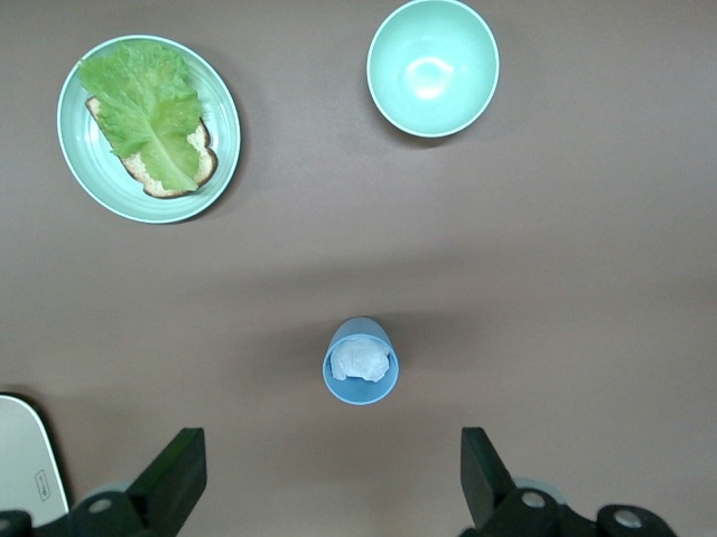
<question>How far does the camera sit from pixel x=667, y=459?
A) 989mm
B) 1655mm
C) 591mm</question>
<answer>C)</answer>
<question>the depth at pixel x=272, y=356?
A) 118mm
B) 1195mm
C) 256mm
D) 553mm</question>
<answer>D)</answer>
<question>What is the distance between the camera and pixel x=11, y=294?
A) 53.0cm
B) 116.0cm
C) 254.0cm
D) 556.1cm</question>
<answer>A)</answer>
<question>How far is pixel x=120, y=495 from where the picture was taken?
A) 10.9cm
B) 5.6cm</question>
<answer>A)</answer>
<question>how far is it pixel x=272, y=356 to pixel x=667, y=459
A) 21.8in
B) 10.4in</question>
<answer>A)</answer>
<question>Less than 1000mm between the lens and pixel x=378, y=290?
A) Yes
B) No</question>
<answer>A)</answer>
